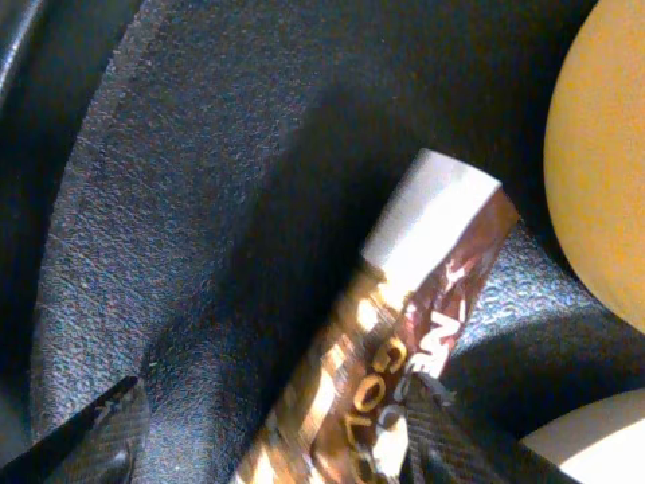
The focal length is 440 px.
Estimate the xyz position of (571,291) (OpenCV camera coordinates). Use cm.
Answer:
(6.6, 1.3, 12.2)

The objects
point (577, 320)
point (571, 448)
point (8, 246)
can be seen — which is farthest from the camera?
point (577, 320)

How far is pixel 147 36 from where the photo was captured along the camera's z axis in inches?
3.40

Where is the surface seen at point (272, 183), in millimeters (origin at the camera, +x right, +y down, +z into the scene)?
(-12, -13, 98)

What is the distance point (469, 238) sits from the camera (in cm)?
8.6

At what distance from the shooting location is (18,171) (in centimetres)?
7.7

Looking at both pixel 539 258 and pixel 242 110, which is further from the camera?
pixel 539 258

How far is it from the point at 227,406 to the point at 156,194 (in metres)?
0.053

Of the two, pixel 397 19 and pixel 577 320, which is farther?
pixel 577 320

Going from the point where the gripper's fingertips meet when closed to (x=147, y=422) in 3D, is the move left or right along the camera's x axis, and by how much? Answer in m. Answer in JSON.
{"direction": "left", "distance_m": 0.028}

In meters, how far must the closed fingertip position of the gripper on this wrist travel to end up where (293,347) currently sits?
0.014

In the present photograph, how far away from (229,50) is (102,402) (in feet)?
0.244

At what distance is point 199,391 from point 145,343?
0.017 m

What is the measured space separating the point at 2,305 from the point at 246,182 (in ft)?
0.185

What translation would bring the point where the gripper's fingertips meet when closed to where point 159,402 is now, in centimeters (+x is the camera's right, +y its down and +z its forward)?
(-2.8, 0.4, 0.5)

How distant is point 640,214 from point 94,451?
95 mm

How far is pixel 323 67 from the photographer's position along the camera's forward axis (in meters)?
0.097

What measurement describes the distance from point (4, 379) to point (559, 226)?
125mm

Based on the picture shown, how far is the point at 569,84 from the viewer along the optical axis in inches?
3.72

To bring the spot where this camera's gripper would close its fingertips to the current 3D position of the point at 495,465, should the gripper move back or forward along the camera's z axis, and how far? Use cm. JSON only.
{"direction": "back", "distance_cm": 3.4}

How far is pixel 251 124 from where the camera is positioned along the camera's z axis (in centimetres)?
9.5

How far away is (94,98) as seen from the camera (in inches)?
3.37

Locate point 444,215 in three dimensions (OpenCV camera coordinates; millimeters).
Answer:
(23, -5, 85)

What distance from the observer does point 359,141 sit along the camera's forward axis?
0.334ft

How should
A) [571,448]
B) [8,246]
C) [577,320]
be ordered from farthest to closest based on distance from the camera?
[577,320] > [571,448] > [8,246]

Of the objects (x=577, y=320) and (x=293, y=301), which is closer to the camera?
(x=293, y=301)

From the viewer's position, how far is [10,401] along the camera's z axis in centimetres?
8.6
